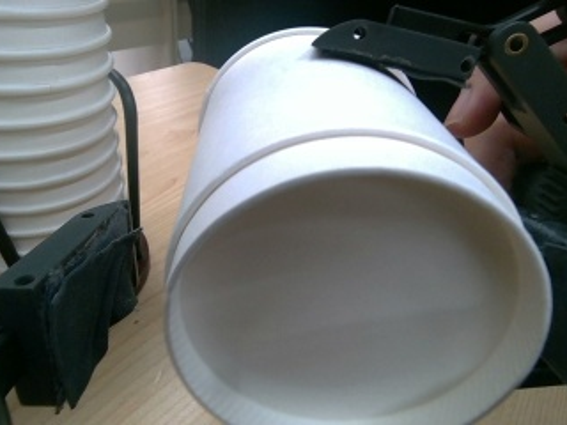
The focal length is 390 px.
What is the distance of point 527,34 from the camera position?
0.098 m

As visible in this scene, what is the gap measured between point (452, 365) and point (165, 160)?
0.346 m

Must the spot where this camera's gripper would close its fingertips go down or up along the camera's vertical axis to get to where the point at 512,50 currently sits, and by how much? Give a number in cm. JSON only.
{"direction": "up", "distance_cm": 4.9}

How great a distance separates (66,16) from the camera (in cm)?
14.3

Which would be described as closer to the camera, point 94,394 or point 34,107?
point 34,107

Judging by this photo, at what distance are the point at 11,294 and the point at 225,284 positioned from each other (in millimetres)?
36

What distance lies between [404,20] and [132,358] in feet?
0.682

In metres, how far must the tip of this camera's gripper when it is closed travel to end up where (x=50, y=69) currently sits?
0.120

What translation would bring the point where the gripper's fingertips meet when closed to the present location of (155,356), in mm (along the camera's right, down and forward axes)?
(-77, 74, 100)

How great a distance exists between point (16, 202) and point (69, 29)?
80 millimetres

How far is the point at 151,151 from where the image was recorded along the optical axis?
1.270 feet

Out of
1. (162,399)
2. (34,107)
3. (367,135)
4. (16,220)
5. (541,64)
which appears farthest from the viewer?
(162,399)

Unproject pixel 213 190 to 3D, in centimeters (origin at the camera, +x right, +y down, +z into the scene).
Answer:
(-1.2, -0.4, 6.3)

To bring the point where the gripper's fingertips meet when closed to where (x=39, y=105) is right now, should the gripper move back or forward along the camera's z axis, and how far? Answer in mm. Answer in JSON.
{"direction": "forward", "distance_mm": 36}

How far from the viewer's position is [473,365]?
7.4cm

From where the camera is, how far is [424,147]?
0.062 metres

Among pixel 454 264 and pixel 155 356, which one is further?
pixel 155 356

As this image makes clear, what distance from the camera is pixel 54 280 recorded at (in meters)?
0.067

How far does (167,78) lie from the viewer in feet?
1.805

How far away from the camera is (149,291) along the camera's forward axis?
249 millimetres

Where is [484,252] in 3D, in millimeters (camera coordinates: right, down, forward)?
(33, 7, 65)

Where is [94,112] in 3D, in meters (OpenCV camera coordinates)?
(-0.086, -0.046, 0.172)

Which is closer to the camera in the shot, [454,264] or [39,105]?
[454,264]

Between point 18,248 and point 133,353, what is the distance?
0.083 m

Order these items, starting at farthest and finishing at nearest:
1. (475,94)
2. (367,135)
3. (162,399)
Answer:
1. (162,399)
2. (475,94)
3. (367,135)

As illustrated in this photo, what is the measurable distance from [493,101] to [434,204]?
0.091m

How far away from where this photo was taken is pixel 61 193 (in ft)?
0.581
